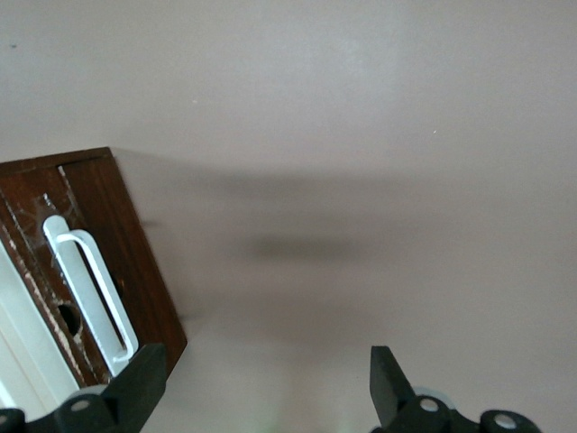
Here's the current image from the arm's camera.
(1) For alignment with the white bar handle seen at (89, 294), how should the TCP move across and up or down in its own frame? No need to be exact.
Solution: It's 22 cm to the left and 7 cm down.
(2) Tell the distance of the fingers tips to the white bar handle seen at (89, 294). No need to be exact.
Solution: 33 cm, roughly.
